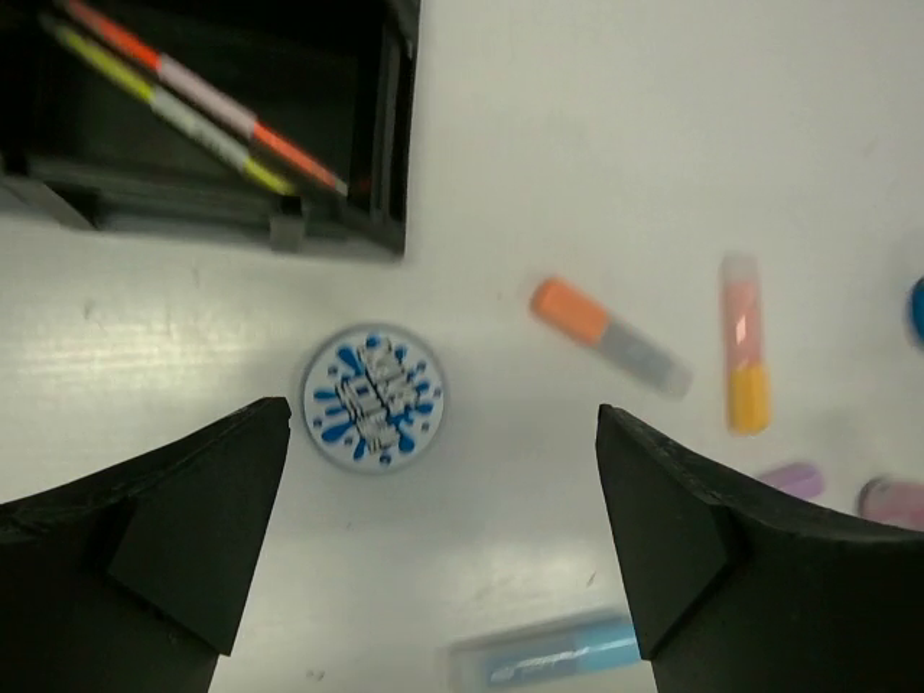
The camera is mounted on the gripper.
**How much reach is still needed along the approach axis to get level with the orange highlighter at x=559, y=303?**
14.3 centimetres

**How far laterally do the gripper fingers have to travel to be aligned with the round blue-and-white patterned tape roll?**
Left 3.1 centimetres

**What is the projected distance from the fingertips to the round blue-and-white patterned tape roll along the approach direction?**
5.3 centimetres

